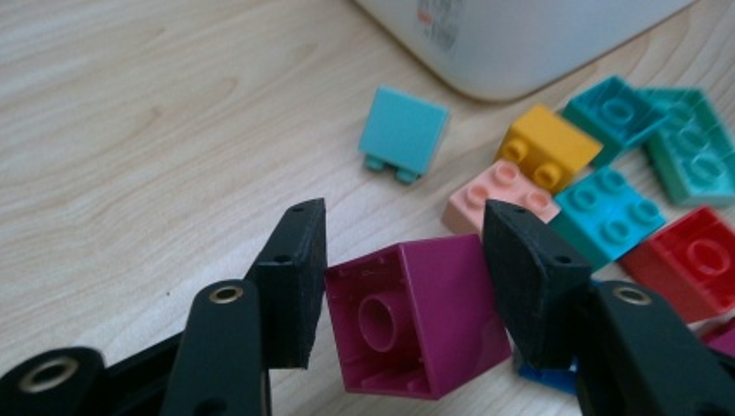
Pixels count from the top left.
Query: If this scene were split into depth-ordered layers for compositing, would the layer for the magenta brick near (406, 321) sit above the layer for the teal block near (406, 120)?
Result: Yes.
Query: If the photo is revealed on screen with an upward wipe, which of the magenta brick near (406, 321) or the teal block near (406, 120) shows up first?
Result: The magenta brick.
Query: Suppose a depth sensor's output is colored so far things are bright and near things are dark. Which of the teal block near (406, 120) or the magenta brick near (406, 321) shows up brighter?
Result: The teal block.
